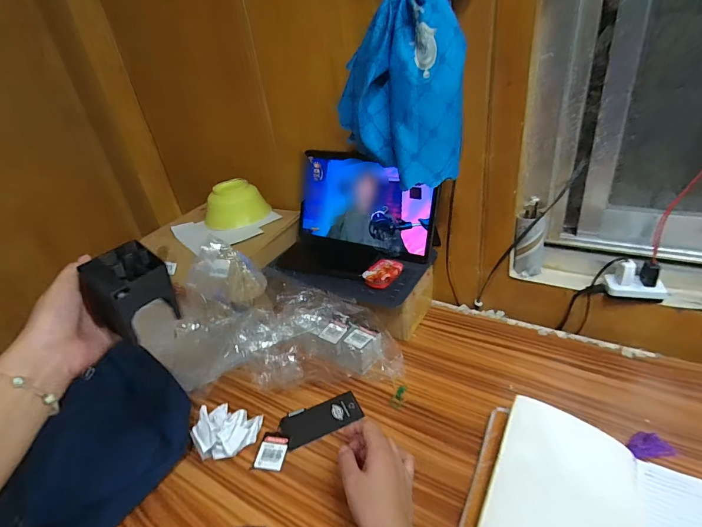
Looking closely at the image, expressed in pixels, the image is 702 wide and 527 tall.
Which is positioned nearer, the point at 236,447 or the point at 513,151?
the point at 236,447

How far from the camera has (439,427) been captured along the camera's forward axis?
19.98 inches

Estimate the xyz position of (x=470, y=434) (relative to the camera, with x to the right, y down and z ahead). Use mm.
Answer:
(152, 217, 493)

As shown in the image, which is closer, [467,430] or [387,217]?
[467,430]

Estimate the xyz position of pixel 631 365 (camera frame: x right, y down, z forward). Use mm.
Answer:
(399, 144, 551)

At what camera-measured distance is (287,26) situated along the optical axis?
636 millimetres

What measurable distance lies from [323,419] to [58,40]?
3.340ft

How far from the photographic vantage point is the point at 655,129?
0.645 metres

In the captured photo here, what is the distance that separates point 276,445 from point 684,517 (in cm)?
44.4

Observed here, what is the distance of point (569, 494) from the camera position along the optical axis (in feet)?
1.284

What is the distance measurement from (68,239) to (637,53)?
115.5cm

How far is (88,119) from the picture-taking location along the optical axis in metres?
0.962

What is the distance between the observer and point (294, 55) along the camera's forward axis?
2.156 ft

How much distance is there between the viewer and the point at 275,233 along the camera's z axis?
0.733 m

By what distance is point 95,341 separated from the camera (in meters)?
0.357

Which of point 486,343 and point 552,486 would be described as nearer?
point 552,486

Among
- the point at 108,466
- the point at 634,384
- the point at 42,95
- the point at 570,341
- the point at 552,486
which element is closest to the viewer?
the point at 552,486

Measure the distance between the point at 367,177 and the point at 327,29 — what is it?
0.775 ft

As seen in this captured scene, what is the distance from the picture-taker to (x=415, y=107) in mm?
464

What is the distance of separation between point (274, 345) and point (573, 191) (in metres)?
0.530

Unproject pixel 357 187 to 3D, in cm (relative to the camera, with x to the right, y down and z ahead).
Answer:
(1.2, -13.5, 69.3)

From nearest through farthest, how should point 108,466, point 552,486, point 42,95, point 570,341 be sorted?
point 552,486
point 108,466
point 570,341
point 42,95

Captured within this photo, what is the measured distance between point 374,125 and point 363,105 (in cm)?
2.9
